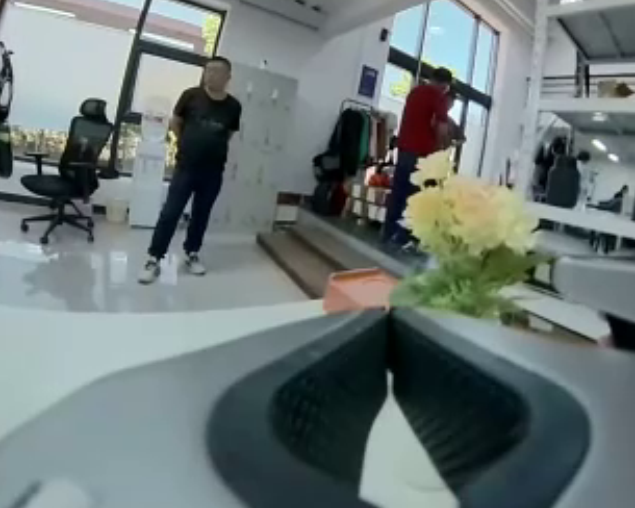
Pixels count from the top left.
Comparing point (346, 202) with point (215, 246), the nearer to the camera is point (215, 246).
Looking through the camera, point (188, 307) is about 201 centimetres away.
The depth at point (169, 23) is 287 centimetres.
